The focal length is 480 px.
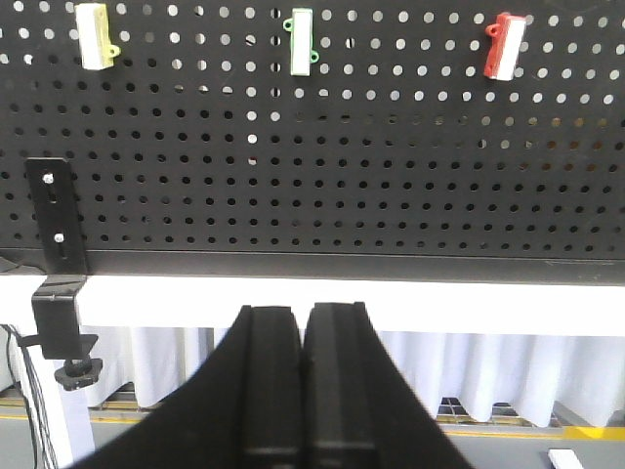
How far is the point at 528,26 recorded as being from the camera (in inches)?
11.98

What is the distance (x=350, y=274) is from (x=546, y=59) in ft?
0.649

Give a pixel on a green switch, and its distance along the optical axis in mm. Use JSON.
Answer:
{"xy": [300, 41], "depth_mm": 292}

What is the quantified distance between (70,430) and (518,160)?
2.410 ft

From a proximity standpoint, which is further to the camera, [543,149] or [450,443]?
[543,149]

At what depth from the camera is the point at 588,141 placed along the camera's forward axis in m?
0.333

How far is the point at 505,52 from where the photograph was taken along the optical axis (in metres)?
0.293

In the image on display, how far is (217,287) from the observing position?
366 millimetres

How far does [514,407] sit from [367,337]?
1.194 meters

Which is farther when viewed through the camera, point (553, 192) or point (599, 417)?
point (599, 417)

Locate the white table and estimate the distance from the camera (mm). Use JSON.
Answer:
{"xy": [392, 309], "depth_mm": 359}

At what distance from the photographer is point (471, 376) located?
1.097 meters

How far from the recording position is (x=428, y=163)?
0.336m

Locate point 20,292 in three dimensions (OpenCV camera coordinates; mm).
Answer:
(-205, 58, 355)

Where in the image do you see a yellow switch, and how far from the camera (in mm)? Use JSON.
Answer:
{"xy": [94, 35], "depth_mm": 289}

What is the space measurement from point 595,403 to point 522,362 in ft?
0.671

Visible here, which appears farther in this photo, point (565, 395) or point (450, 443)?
point (565, 395)

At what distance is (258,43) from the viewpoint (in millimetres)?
305

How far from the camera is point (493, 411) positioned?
1.176 metres

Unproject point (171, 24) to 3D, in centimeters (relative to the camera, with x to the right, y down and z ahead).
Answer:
(-8.1, -11.7, 30.0)

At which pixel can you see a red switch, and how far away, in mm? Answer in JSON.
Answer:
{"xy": [503, 45], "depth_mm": 293}
